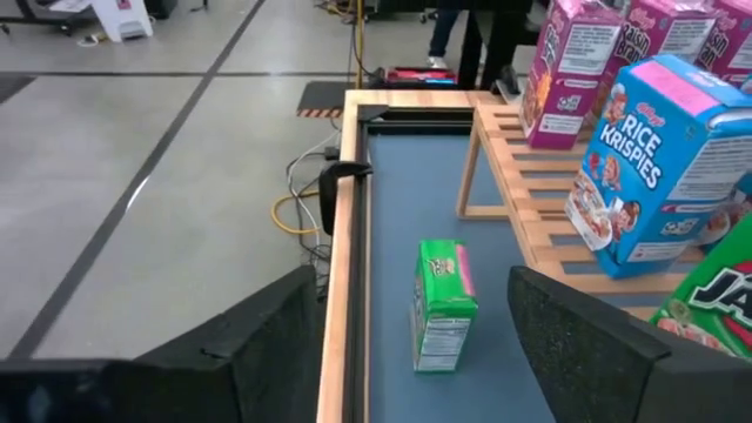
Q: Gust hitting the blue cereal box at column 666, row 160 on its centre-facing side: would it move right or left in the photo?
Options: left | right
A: right
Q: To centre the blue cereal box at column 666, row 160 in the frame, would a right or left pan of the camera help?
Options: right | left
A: right
